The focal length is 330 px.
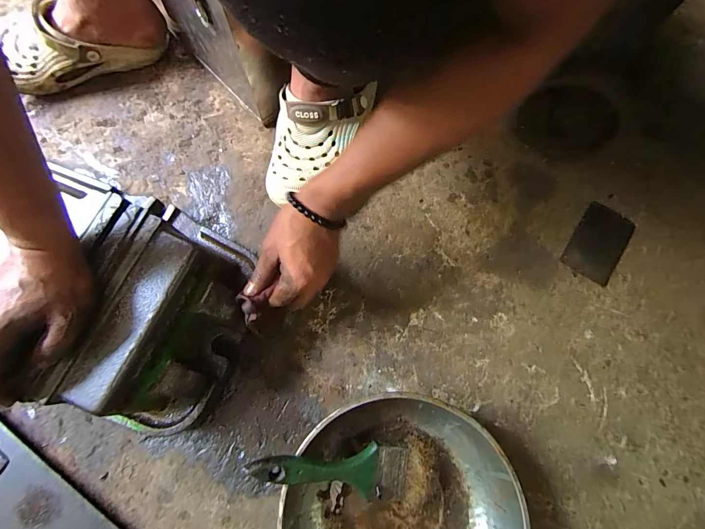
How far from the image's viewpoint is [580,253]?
48.3 centimetres

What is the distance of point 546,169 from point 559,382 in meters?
0.32

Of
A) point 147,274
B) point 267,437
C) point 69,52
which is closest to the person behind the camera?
point 147,274

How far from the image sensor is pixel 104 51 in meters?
0.51

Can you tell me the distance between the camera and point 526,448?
41.1cm

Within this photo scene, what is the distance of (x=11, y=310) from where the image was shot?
25.7 cm

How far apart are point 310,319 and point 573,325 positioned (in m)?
0.35

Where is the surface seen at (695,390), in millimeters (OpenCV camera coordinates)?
(440, 162, 434)

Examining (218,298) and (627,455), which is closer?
(218,298)

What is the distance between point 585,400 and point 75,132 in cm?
82.7

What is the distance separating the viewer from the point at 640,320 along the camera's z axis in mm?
458

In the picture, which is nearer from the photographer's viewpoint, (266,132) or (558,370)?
(558,370)

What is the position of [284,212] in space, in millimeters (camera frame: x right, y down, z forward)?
(-66, -50, 322)

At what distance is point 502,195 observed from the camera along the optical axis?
509mm

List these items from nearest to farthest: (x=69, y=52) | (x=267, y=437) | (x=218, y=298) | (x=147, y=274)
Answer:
(x=147, y=274)
(x=218, y=298)
(x=267, y=437)
(x=69, y=52)

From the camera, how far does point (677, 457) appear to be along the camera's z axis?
412mm

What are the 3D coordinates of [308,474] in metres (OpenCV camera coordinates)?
(-0.046, 0.215, 0.340)

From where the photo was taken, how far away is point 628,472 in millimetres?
406

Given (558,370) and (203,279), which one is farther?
(558,370)

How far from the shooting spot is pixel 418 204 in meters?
0.50

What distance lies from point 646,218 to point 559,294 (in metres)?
0.19

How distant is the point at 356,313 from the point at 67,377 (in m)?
0.30

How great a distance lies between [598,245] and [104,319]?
61.9 cm
